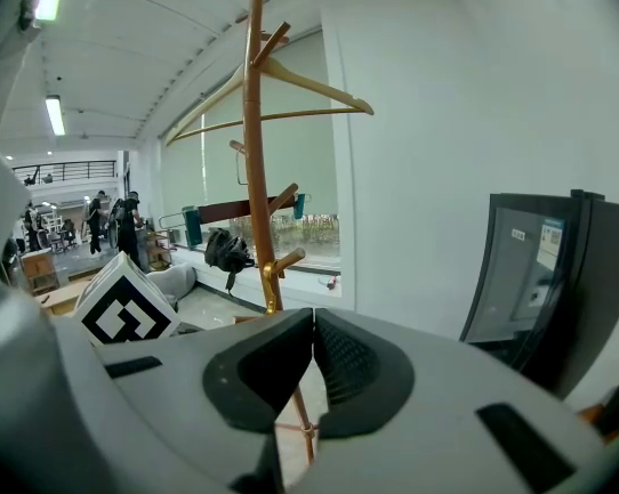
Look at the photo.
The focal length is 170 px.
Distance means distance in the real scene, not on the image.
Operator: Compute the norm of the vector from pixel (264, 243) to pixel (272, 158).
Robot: Approx. 1.29 m
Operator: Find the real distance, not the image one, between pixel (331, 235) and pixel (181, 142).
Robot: Approx. 2.69 m
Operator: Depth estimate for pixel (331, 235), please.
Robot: Approx. 1.47 m
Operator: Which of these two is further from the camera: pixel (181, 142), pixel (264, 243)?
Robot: Pixel (181, 142)
